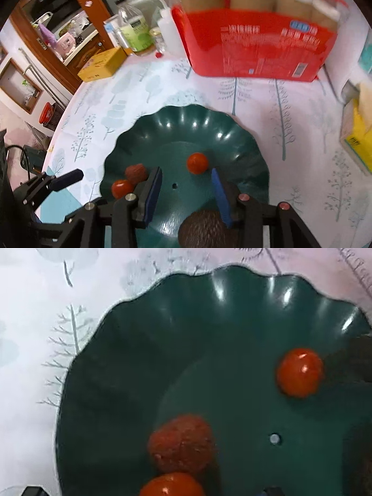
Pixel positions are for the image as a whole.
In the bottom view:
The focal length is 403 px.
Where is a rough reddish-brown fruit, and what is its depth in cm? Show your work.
Pixel: (181, 443)
Edges: (155, 465), (212, 431)
Size in pixels = sqrt((212 - 155)^2 + (465 - 431)^2) = 66 px
Physical size: about 3.3 cm
Depth = focal length * physical size / size in pixels = 403 * 3.3 / 66 = 20.1 cm
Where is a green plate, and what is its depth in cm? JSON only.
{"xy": [288, 305], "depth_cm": 26.1}
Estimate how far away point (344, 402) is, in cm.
24.0
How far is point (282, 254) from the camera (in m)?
0.319
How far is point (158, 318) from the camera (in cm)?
24.3
